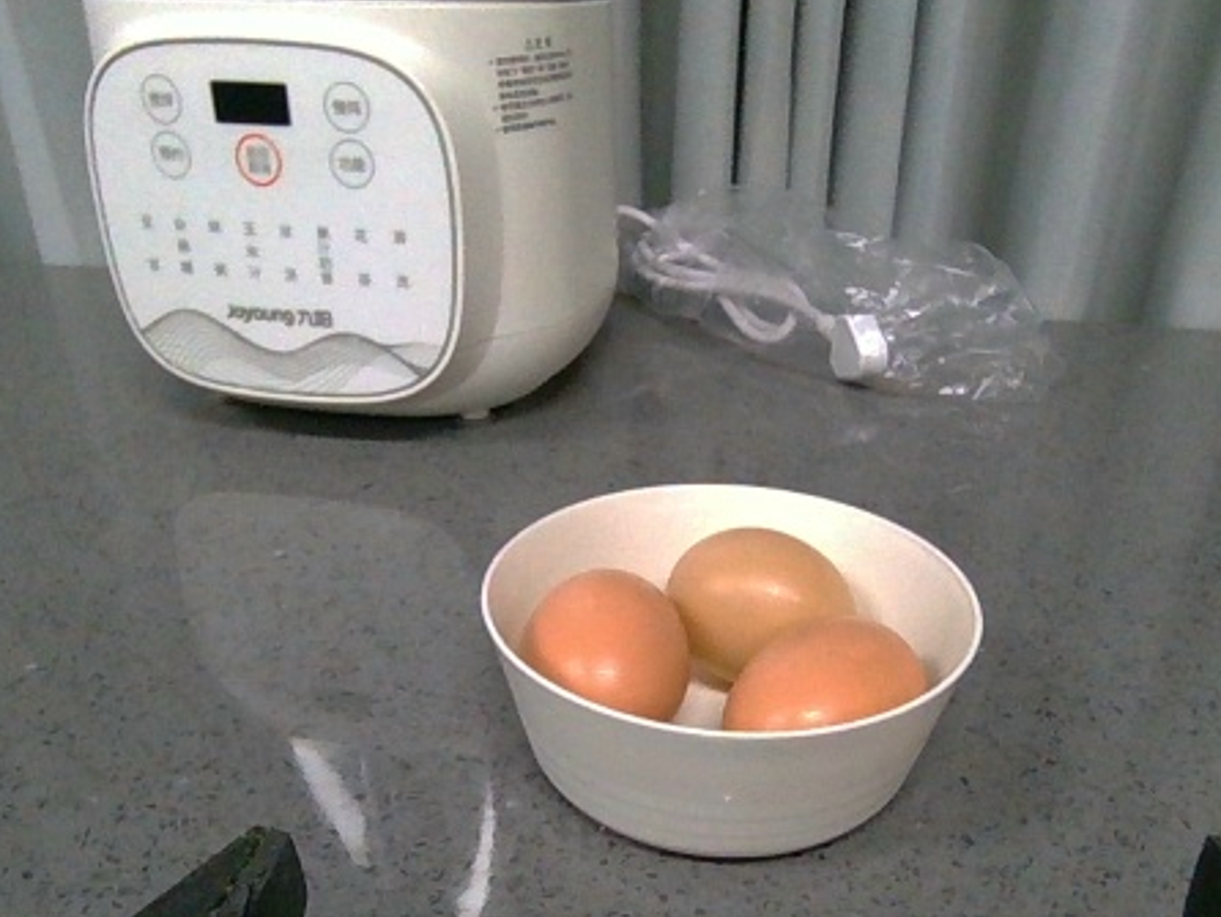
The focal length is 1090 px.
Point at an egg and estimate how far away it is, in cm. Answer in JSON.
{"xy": [600, 633], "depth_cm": 25.9}
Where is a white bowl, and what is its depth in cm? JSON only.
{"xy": [680, 784], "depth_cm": 22.7}
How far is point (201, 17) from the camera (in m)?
0.378
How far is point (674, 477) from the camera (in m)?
0.437
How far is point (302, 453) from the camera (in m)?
0.451
